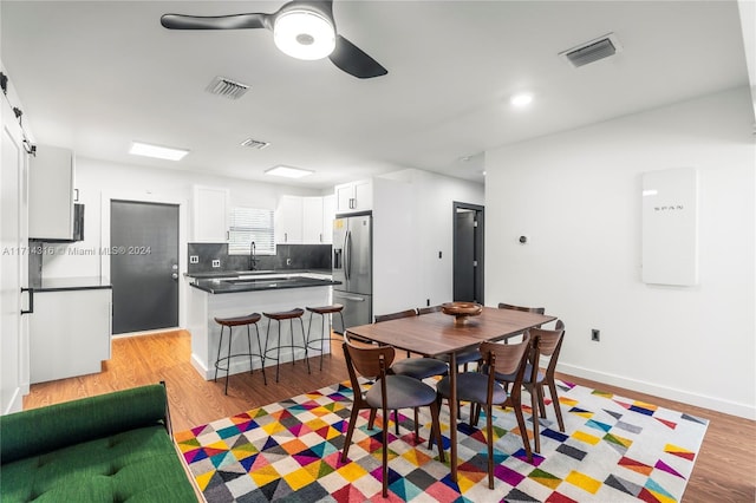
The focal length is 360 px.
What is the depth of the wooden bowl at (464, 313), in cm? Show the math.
Endpoints: (441, 308), (482, 310)
Actual span ≈ 31.6 cm
Apparent span = √((482 - 441)² + (310 - 308)²) = 41 px
Distance from the camera = focal length × actual span / apparent span = 360 × 31.6 / 41 = 277.5 cm
